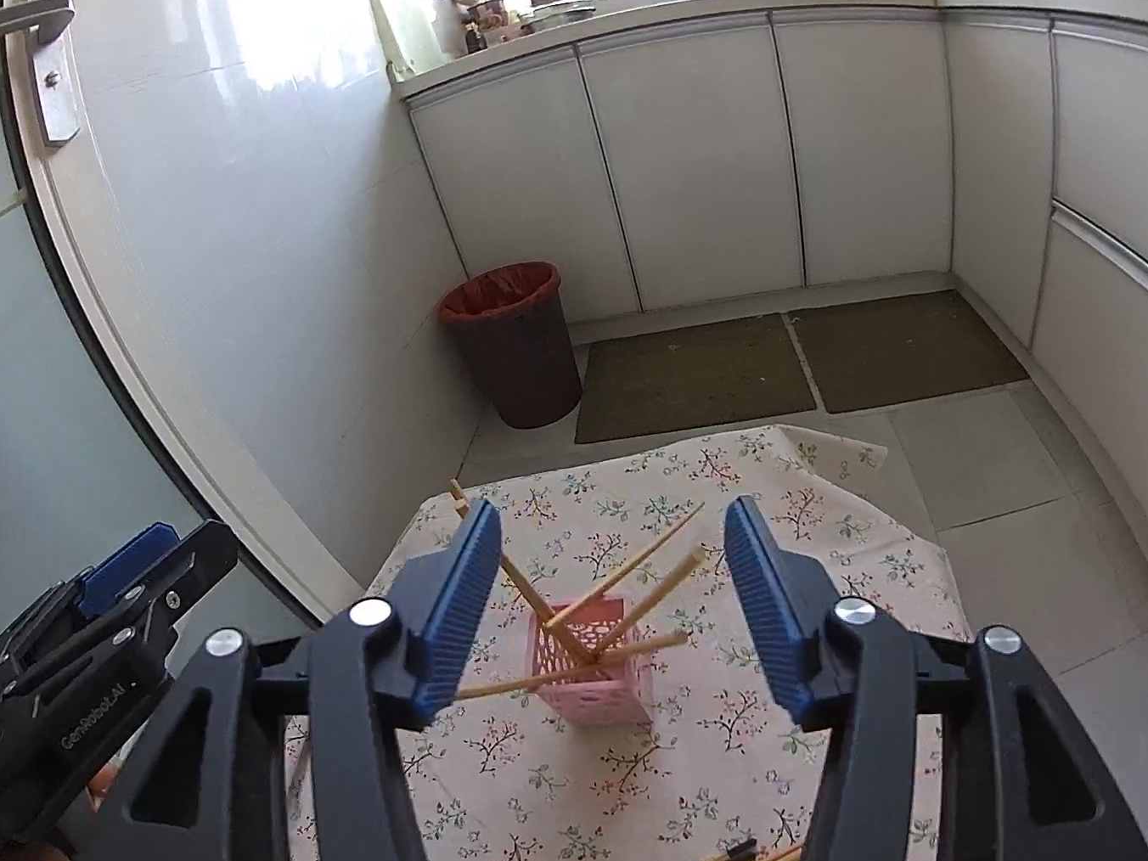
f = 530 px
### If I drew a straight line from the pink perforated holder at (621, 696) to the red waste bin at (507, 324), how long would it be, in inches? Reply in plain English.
It comes to 30.3 inches.

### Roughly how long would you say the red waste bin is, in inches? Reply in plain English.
close to 14.5 inches

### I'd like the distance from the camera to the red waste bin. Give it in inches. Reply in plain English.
38.8 inches.

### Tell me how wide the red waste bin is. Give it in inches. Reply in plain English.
That'd be about 8.8 inches.

